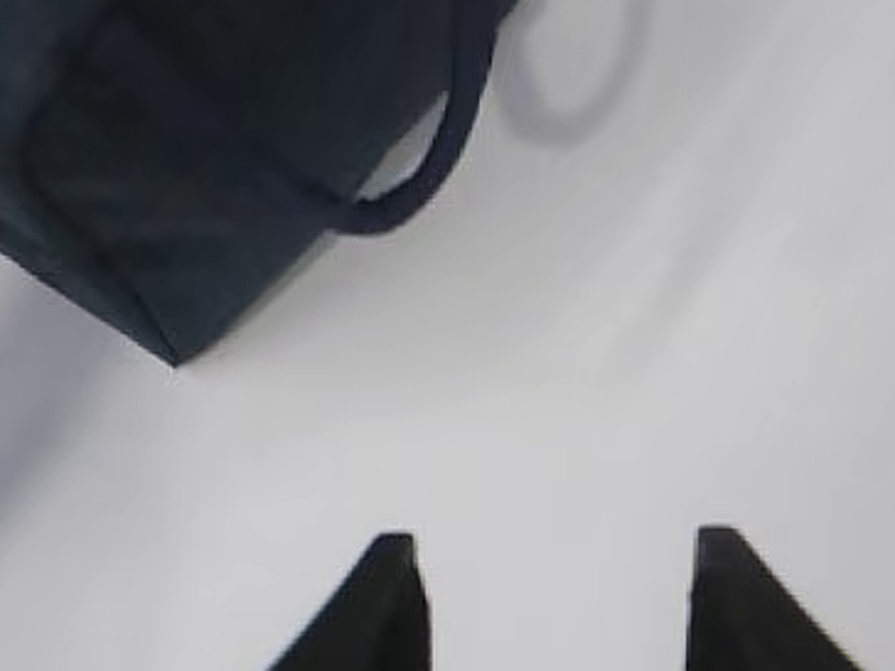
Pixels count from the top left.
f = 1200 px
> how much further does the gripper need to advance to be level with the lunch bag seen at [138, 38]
Approximately 24.1 cm.
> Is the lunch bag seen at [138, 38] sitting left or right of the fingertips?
Easy: left.
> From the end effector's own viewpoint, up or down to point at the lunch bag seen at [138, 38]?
Up.
